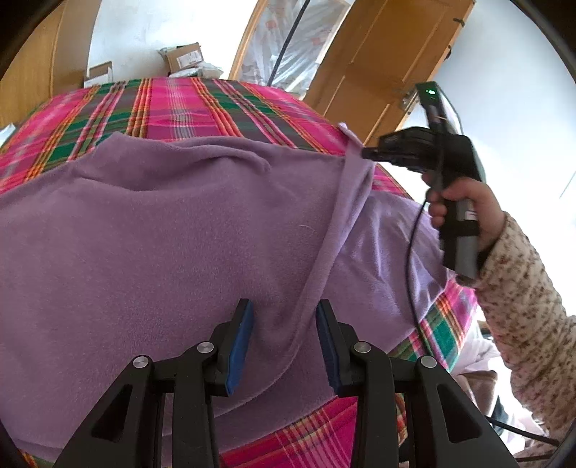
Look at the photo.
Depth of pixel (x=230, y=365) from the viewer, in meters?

The depth is 0.070 m.

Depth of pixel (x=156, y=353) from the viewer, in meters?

The depth is 0.090 m.

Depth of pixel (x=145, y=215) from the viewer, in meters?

The depth is 0.126 m.

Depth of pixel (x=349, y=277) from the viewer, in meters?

The depth is 0.171 m.

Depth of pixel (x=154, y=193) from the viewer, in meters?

The depth is 0.138 m.

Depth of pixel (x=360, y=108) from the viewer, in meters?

The depth is 1.268 m.

